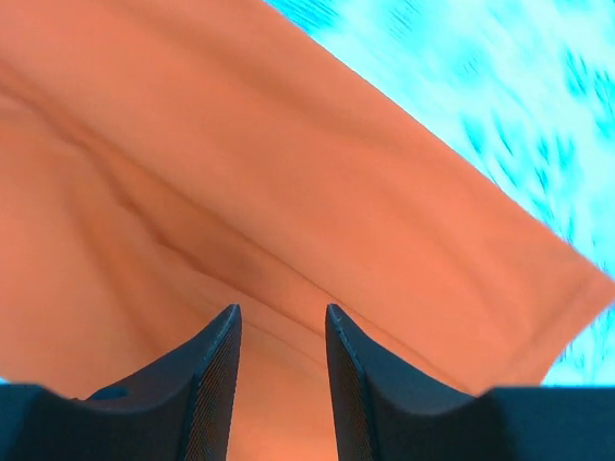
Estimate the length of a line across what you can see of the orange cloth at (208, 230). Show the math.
Real size ≈ 21.0 cm
Edge pixels: (81, 395), (339, 63)
Apparent size = √((339 − 81)² + (395 − 63)²) = 420 px
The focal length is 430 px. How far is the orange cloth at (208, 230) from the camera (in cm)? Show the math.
Depth = focal length × real size / apparent size = 430 × 21.0 / 420 = 21.5 cm
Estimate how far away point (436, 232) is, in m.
0.235
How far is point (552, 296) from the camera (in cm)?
25.2
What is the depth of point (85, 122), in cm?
19.6
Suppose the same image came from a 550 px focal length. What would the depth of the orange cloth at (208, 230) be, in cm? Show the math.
Depth = focal length × real size / apparent size = 550 × 21.0 / 420 = 27.5 cm
